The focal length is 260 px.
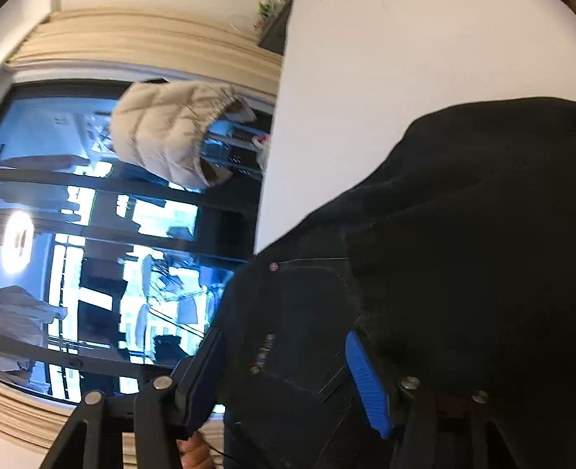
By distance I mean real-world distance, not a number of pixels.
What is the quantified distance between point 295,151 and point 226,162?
49.95 inches

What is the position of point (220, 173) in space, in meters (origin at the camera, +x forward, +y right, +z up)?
(1.320, -0.358, 0.333)

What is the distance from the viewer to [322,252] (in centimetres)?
22.2

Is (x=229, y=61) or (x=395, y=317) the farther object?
(x=229, y=61)

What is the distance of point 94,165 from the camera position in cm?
201.3

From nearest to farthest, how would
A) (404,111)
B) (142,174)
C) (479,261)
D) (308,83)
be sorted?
1. (479,261)
2. (404,111)
3. (308,83)
4. (142,174)

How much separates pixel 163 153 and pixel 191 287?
165.5 centimetres

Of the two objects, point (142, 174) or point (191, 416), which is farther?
point (142, 174)

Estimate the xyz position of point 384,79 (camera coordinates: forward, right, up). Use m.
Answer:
(0.214, 0.097, 0.159)

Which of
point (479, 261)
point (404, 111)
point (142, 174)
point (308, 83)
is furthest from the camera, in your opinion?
point (142, 174)

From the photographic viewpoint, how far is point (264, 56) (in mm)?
1491

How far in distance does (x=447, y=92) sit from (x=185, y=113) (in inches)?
44.41

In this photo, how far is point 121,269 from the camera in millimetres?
2030

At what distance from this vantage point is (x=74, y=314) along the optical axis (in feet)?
5.578

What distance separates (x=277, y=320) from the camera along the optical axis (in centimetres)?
24.8

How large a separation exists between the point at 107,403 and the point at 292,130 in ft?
1.382

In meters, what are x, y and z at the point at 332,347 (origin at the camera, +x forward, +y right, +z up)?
(0.184, 0.035, -0.086)

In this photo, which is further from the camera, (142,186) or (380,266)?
(142,186)

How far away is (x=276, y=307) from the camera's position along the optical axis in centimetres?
25.6

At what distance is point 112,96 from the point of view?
1262 mm

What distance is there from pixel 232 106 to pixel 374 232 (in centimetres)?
116.4

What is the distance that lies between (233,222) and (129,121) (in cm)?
85.7

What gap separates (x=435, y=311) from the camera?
0.379ft
